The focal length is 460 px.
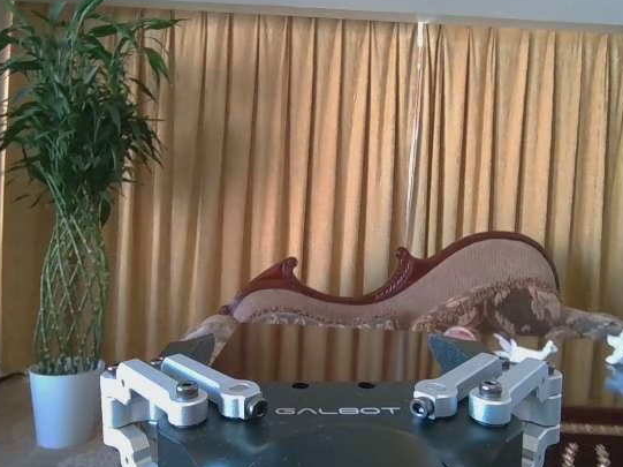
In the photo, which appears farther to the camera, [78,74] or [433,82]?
[433,82]

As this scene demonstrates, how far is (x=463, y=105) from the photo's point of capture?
289.0 cm

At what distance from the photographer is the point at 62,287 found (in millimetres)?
2068

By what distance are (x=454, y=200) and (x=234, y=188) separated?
4.551ft

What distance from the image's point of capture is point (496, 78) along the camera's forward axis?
2.91 m

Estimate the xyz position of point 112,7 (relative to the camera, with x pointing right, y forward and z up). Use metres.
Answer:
(-1.217, 2.729, 1.379)

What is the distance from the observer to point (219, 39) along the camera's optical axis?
279.9 cm

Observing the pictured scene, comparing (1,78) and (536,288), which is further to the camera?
(1,78)

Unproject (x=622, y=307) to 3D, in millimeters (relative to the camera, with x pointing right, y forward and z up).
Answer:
(1982, 2914, -471)

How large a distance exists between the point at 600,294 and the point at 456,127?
1396 mm

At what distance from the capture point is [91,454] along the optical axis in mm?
1964

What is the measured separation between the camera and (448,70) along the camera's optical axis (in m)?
2.88

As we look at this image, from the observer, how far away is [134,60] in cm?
275.6

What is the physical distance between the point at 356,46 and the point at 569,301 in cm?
207.1

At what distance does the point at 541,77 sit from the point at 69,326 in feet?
10.16

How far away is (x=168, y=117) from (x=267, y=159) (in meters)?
0.67

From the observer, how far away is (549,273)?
2.28m

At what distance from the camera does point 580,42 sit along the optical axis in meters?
2.91

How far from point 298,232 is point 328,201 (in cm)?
26.7

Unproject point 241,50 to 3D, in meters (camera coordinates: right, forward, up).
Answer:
(-0.437, 2.806, 1.137)
